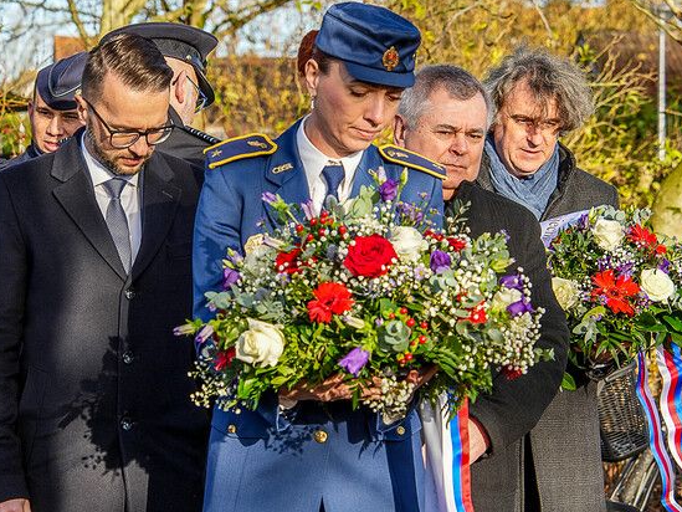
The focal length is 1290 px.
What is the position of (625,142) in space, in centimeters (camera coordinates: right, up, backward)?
(305, 122, -1393)

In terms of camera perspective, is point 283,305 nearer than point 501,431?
Yes

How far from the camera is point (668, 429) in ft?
16.4

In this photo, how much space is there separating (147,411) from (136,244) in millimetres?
478

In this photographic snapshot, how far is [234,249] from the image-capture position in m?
3.16

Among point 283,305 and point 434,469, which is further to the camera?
point 434,469

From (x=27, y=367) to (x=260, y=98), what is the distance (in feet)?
26.5

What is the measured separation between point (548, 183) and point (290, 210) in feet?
5.34

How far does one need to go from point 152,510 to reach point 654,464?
3385 millimetres

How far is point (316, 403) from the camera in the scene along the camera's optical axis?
3.11 meters

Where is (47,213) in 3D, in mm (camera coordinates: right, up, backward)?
(-823, 120, -3594)

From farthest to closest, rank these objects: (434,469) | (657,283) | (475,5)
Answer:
(475,5)
(657,283)
(434,469)

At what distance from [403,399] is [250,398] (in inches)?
13.5

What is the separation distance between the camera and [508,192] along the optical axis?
4292 mm

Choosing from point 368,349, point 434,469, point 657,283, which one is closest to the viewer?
point 368,349

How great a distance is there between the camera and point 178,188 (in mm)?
3747

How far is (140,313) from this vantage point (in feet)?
11.8

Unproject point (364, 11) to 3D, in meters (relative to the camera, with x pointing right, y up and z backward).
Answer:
(0.06, 0.62, -3.26)

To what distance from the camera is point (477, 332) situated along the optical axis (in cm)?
289

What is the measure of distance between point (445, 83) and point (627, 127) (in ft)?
40.7

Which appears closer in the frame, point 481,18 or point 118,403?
point 118,403

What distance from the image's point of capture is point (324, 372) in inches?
110

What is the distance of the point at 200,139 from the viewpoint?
4599 mm
